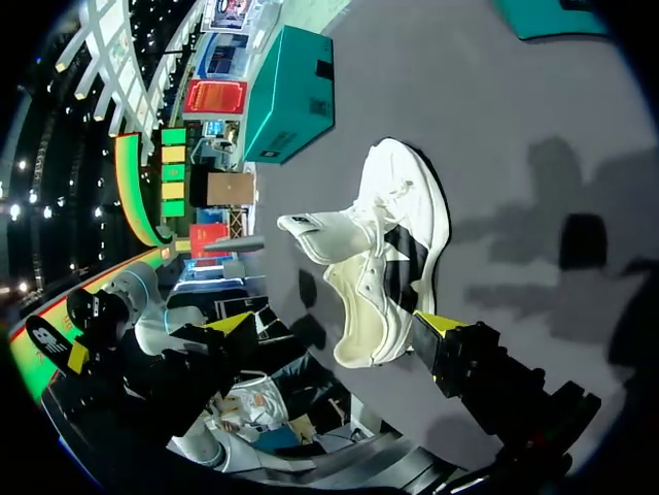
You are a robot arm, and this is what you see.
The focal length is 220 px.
| camera range to the spot at pixel [380, 289] (centimetres) | 20.7 |
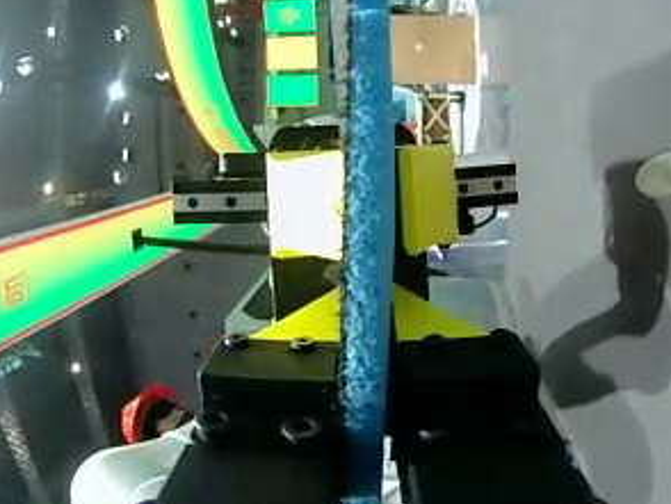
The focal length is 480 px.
| camera range to the spot at pixel [92, 201] (centimetres) | 629.0 |
